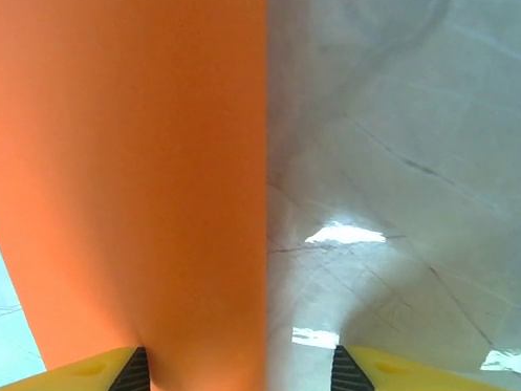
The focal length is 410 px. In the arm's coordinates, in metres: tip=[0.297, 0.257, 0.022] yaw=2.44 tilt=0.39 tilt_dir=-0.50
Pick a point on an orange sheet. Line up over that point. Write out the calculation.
Orange sheet: at (102, 82)
Where the gripper would land: (254, 335)
Gap right in the picture ≈ -0.031 m
Gap up in the picture ≈ 0.059 m
Picture right, in the arm's axes = (cos(yaw), sin(yaw)) = (cos(2.44), sin(2.44)) = (-0.764, 0.645)
Picture up, in the arm's axes = (-sin(yaw), cos(yaw)) = (-0.645, -0.764)
Move = gap right * picture right + gap up * picture up = -0.031 * (-0.764, 0.645) + 0.059 * (-0.645, -0.764) = (-0.014, -0.065) m
Target = tip + move = (0.297, 0.257) + (-0.014, -0.065) = (0.283, 0.192) m
Length of the move = sqrt((-0.014)^2 + (-0.065)^2) = 0.066 m
Lined up before moving (within 0.02 m)? 0.066 >= 0.02, so no
